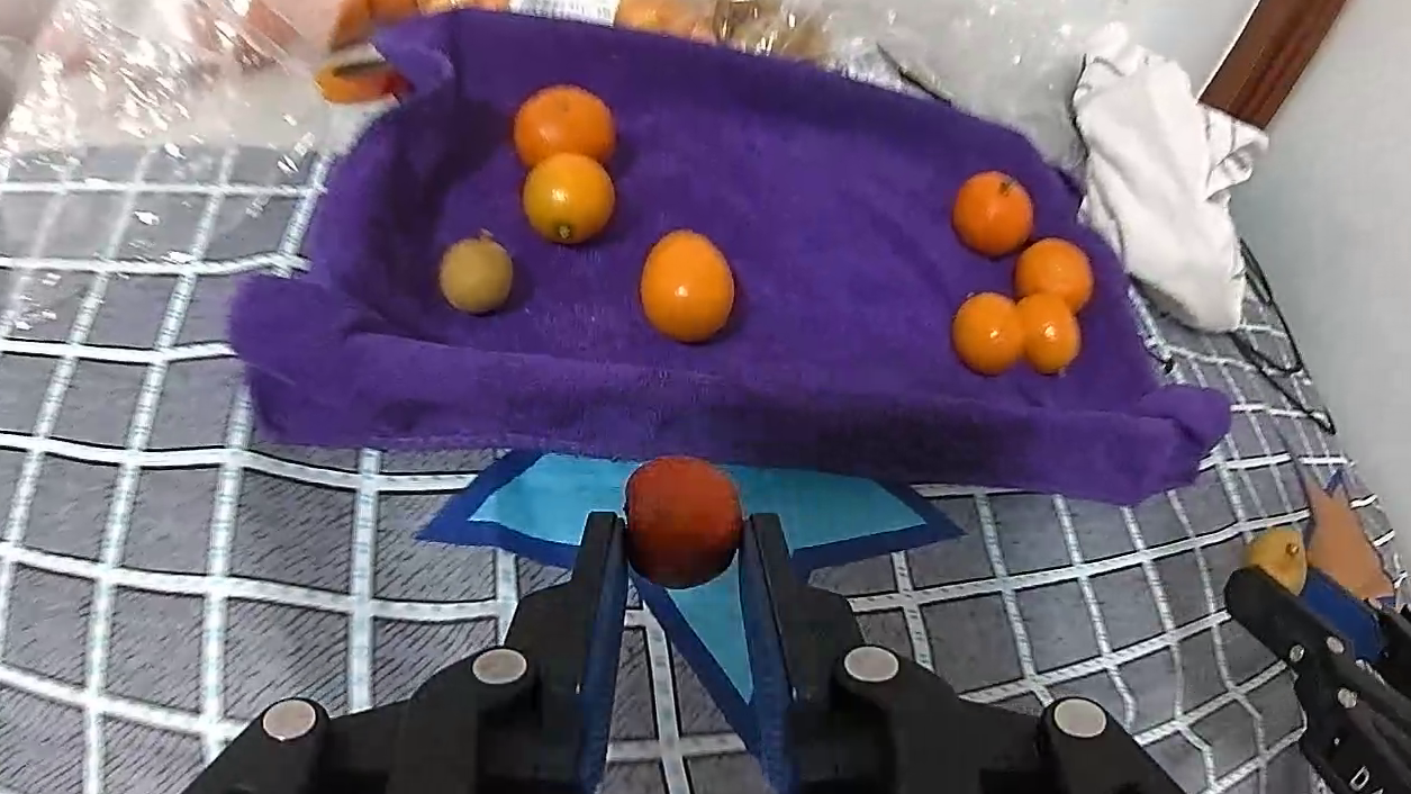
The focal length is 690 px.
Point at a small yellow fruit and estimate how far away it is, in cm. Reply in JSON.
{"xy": [476, 274], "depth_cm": 21.5}
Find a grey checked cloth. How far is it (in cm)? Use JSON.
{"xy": [226, 564], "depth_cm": 15.6}
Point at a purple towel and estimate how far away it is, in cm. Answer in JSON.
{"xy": [825, 183], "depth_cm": 32.5}
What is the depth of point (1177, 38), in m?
0.48
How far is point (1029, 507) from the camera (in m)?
0.24
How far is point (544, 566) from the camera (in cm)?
18.8
